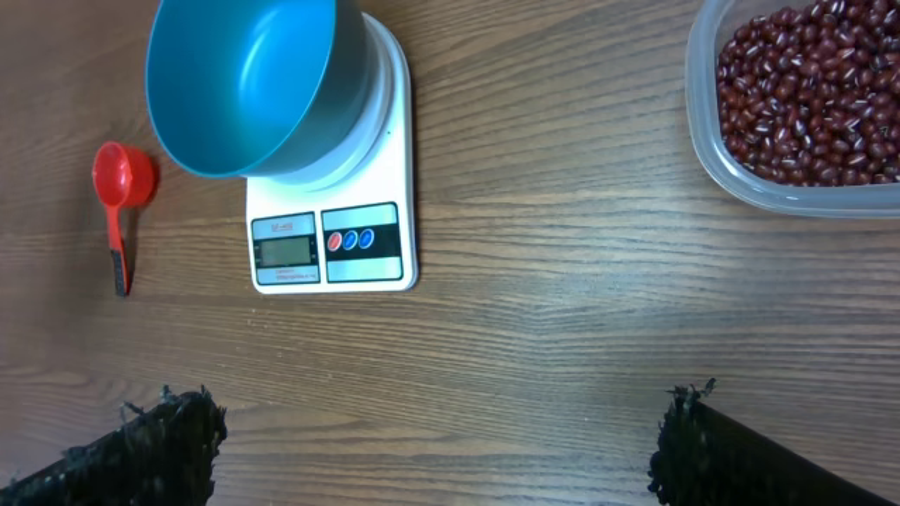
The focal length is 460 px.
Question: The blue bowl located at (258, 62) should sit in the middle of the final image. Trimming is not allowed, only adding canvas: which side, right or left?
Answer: left

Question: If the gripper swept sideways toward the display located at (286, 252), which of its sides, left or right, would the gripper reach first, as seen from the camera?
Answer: right

